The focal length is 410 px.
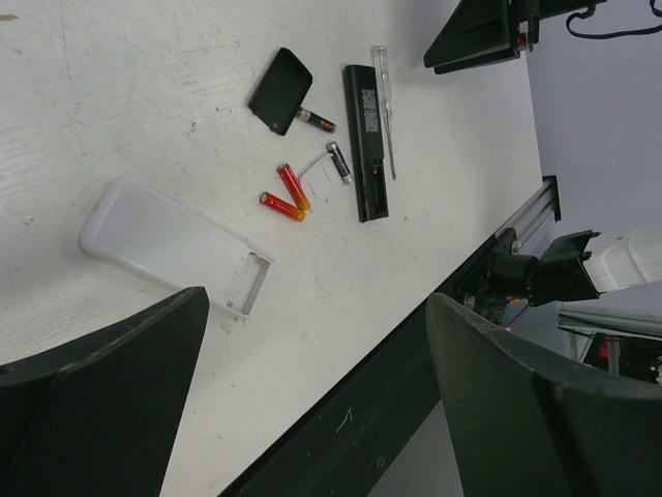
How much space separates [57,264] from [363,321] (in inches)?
11.00

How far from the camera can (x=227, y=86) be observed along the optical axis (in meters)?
0.307

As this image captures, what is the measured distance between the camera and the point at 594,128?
0.695 meters

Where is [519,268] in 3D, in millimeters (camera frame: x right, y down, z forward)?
(263, 21, 558)

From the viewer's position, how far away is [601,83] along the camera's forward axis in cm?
65.7

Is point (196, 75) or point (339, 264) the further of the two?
point (339, 264)

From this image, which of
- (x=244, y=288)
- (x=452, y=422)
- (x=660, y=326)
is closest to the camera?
(x=452, y=422)

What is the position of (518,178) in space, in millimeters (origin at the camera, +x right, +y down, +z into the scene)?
(318, -125, 676)

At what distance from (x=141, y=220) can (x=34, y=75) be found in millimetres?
97

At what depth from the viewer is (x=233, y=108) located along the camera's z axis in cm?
31.2

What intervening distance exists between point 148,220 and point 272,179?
0.112 m

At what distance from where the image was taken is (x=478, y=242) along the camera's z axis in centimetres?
59.0

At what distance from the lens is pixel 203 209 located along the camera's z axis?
0.980 ft

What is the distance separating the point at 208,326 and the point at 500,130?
1.755ft

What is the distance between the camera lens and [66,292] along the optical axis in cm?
24.1

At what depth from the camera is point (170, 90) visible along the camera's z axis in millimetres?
279

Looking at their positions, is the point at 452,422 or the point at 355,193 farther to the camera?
the point at 355,193
